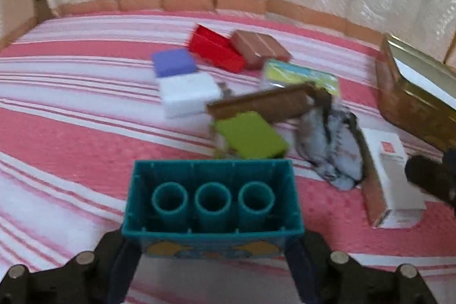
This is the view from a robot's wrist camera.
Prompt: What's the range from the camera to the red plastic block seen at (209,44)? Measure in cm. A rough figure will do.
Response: 24 centimetres

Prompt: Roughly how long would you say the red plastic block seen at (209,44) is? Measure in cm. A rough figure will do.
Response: 6 centimetres

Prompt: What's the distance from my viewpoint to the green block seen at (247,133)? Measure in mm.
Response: 150 millimetres

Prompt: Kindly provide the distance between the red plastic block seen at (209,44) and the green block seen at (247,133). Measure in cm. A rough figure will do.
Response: 13 centimetres

